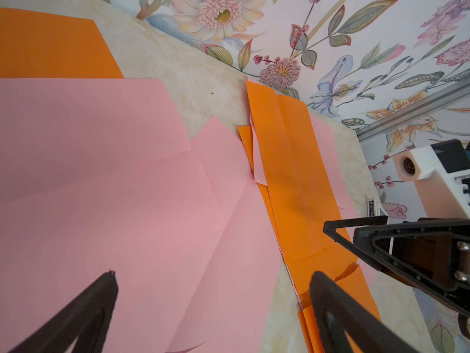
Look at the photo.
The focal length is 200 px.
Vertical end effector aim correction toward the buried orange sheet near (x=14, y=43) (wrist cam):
Up
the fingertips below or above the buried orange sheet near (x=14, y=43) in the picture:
Below
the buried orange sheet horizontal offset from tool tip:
19.0 centimetres left
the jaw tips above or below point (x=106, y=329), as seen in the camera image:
Above
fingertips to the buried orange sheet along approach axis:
15.7 centimetres
